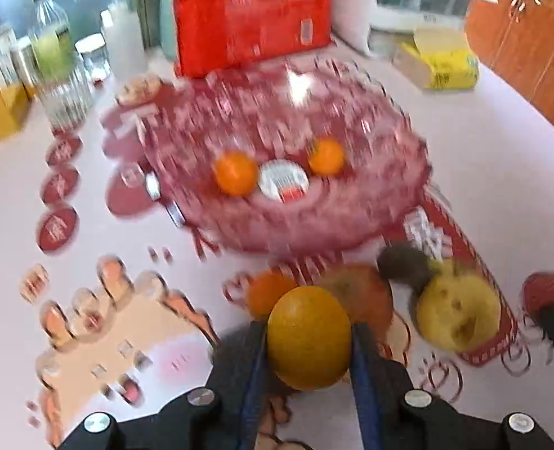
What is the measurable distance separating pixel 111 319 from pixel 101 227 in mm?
105

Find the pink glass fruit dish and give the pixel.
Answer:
(361, 213)

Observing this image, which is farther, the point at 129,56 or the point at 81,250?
the point at 129,56

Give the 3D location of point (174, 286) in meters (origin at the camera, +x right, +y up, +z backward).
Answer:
(-0.091, -0.054, -0.295)

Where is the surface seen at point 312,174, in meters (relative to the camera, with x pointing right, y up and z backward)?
(0.039, 0.056, -0.380)

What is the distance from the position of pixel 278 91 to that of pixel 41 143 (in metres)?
0.348

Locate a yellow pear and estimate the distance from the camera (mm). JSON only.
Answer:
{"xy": [460, 320], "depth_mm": 228}

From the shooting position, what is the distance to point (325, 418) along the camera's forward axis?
9.15 inches

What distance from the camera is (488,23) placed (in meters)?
1.617

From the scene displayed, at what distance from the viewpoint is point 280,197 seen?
1.169 ft

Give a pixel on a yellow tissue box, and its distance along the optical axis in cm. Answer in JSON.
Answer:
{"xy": [443, 67], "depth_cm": 49.5}

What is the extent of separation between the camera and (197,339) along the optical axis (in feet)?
0.877

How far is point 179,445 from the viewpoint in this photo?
60mm

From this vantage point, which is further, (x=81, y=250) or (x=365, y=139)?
(x=365, y=139)

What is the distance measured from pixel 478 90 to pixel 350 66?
26.4 centimetres

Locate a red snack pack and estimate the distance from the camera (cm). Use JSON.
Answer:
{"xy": [248, 15], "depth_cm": 45.4}

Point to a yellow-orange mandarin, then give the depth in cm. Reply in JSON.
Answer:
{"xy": [308, 338], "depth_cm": 10.6}

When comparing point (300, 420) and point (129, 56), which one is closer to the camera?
point (300, 420)

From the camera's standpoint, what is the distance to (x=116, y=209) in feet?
1.128

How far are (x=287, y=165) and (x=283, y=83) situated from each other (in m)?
0.110

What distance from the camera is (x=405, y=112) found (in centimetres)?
47.8

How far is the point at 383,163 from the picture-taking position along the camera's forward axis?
1.149 ft
